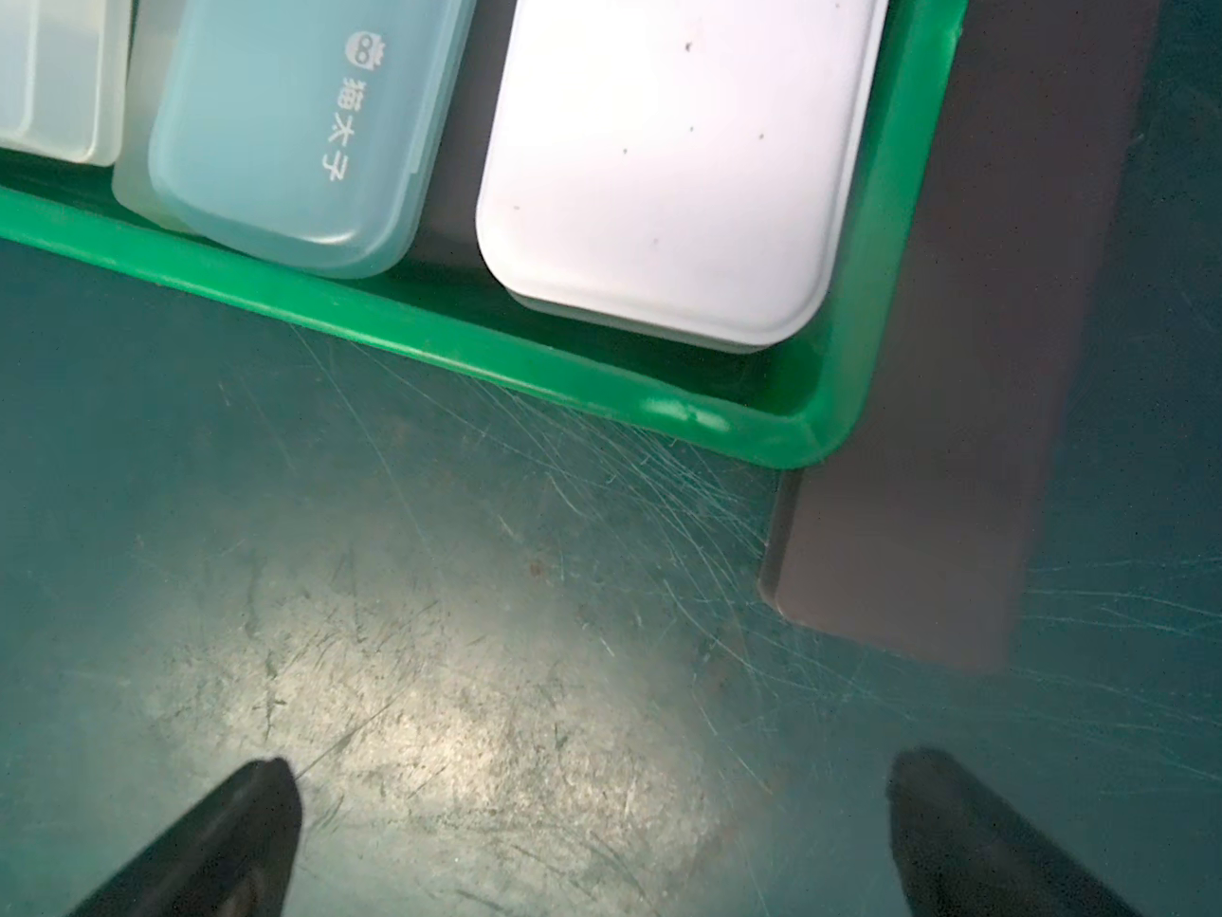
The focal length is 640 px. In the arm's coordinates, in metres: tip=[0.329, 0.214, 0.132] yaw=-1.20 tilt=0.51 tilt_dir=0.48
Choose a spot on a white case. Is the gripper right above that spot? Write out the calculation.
White case: at (687, 110)
Going straight down, the gripper lands at: (606, 625)
Offset right in the picture ≈ 0.021 m
Offset up in the picture ≈ 0.130 m
Picture right, in the arm's axes = (cos(yaw), sin(yaw)) = (cos(-1.20), sin(-1.20)) = (0.362, -0.932)
Picture up, in the arm's axes = (-sin(yaw), cos(yaw)) = (0.932, 0.362)
Move = offset right × picture right + offset up × picture up = 0.021 × (0.362, -0.932) + 0.130 × (0.932, 0.362) = (0.129, 0.027) m
New position = tip + move = (0.329, 0.214) + (0.129, 0.027) = (0.458, 0.241) m
Distance to move = √(0.129² + 0.027²) = 0.132 m
Lined up (within 0.02 m)? 0.132 ≥ 0.02, so no
